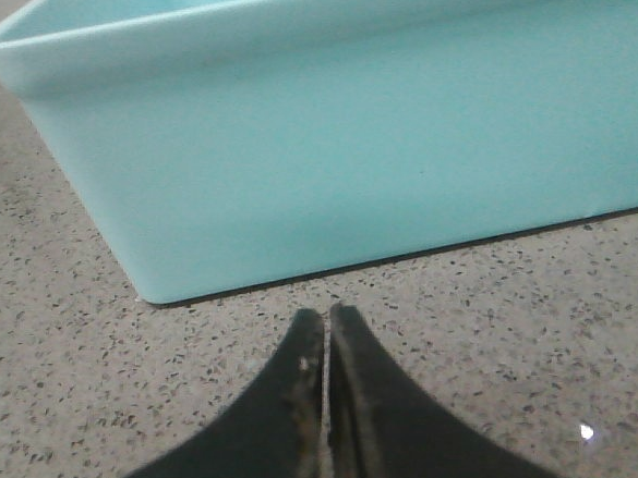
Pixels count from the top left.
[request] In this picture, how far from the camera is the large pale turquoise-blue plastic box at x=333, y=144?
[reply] 16.1 cm
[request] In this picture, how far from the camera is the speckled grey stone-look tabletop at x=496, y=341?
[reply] 16.8 cm
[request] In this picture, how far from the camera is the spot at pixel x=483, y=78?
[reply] 15.4 cm
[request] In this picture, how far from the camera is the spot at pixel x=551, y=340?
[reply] 16.6 cm
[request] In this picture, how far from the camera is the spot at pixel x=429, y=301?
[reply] 18.5 cm
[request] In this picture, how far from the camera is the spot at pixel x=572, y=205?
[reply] 19.2 cm
